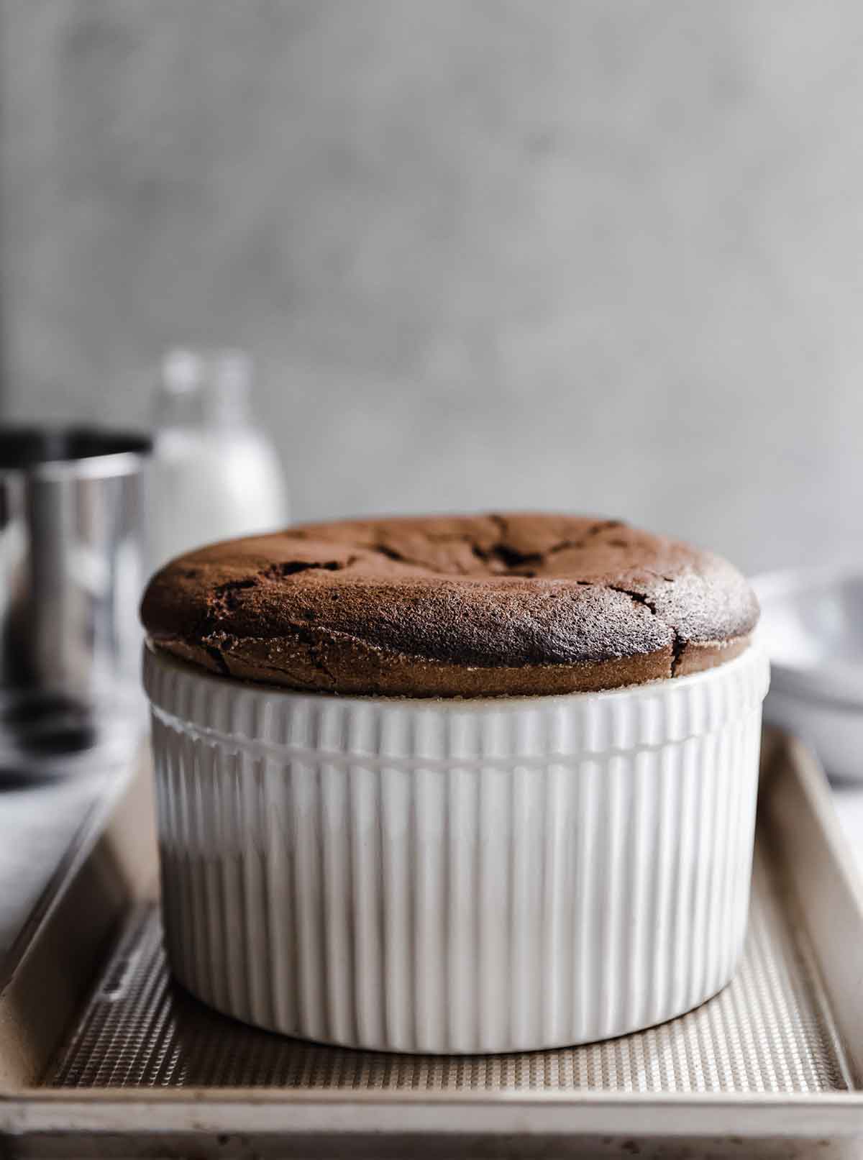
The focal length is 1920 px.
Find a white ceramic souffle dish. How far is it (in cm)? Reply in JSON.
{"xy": [455, 855], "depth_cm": 56.0}
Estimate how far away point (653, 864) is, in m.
0.575
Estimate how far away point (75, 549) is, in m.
0.766
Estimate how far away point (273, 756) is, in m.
0.566
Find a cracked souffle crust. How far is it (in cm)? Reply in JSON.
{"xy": [452, 605], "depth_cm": 55.5}
